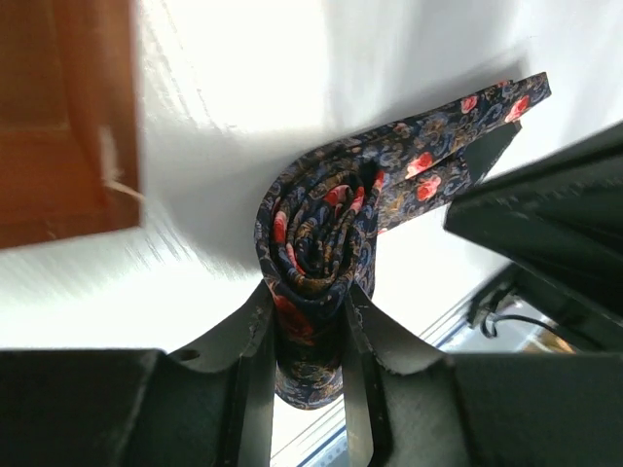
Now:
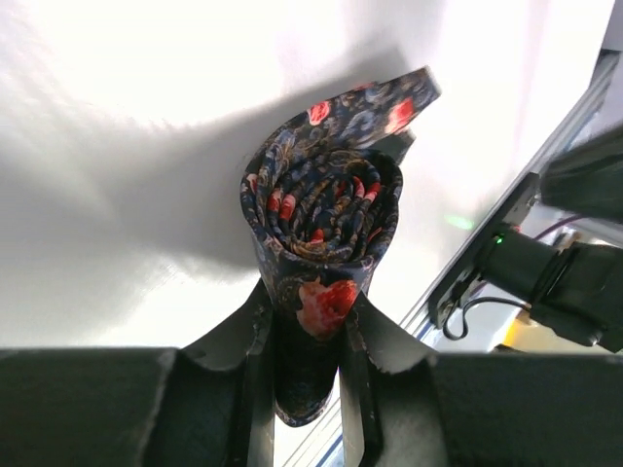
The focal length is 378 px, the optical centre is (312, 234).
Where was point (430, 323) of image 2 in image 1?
[466, 322]
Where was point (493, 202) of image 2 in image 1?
hidden
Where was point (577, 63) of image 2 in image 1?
out of view
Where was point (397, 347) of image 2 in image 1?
on the gripper
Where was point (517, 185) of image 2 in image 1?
hidden
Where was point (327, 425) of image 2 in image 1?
hidden
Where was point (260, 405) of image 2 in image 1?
on the gripper
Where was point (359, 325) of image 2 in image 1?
on the gripper
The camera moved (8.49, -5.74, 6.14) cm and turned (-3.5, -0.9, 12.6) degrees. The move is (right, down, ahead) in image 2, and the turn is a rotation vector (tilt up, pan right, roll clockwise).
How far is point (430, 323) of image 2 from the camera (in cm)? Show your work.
In image 1: (466, 322)
Lens distortion: small
Without the rotation = (466, 322) rotated by (3.5, 0.9, -12.6) degrees = (484, 263)
Parallax in y = 263 - 323 = -60 px
Pixels from centre = 263 - 234 = 29 px
Depth = (focal length * move down - pixels from centre * move ahead) / parallax = (378 * (-5.74) - 29 * 6.14) / (-60) = (-2169.72 - 178.06) / (-60) = -2347.78 / (-60) = 39.1 cm
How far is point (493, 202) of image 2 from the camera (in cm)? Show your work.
In image 1: hidden, so can't triangulate
Estimated depth ≈ 38.2 cm
